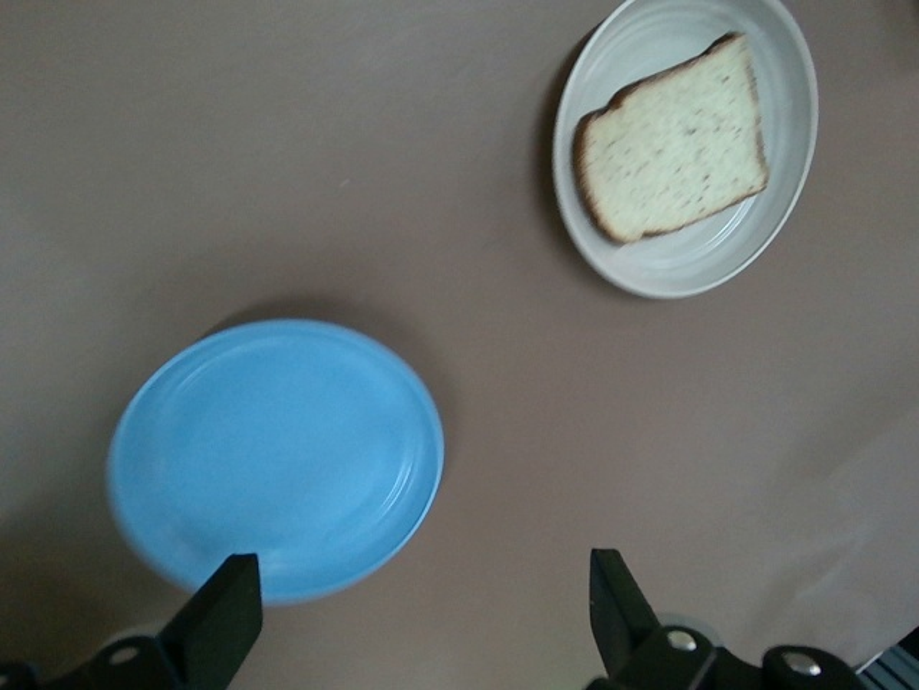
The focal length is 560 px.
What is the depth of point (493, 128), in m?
0.346
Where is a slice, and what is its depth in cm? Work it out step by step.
Location: (668, 157)
Endpoints: (644, 79), (711, 214)
Span in the image = √((711 − 644)² + (214 − 79)²) = 151 px
True span ≈ 10.5 cm
Depth = focal length × true span ÷ span in the image = 560 × 10.5 ÷ 151 = 38.9 cm
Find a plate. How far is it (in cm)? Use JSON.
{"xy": [646, 36], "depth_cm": 34.8}
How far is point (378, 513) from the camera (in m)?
0.397
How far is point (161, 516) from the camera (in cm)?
34.6
